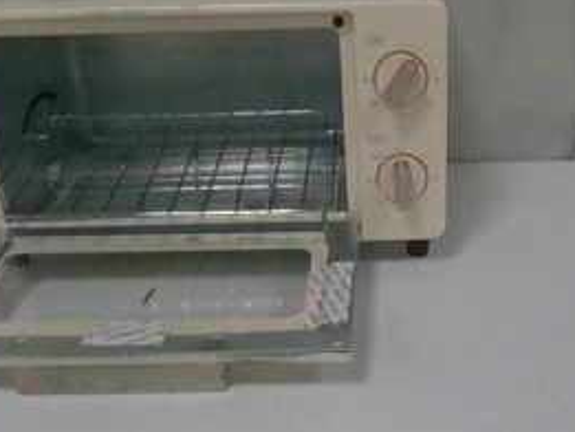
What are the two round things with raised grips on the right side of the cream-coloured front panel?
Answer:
They are control knobs for the appliance.
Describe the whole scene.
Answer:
A cream-coloured toaster oven sits on a pale surface with its door folded down, showing a wire rack inside. Two dials are on its right side, and pieces of patterned tape are stuck to the door. A plain greyish background is visible behind it.
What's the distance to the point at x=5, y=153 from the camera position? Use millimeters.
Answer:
695 mm
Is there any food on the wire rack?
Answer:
No, it's empty.
